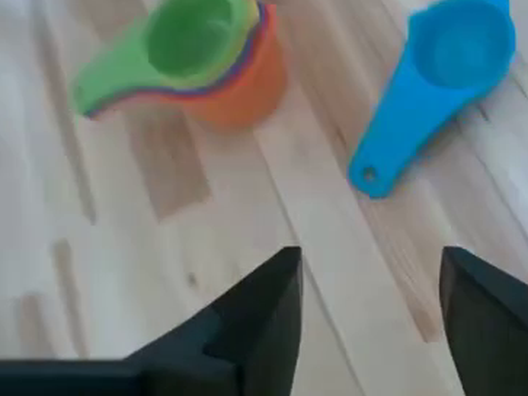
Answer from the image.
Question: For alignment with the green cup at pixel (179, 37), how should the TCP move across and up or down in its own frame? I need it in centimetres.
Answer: Move the gripper 10.5 cm left and 4.2 cm up.

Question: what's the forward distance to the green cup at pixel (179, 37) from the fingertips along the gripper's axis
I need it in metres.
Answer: Something like 0.217 m.

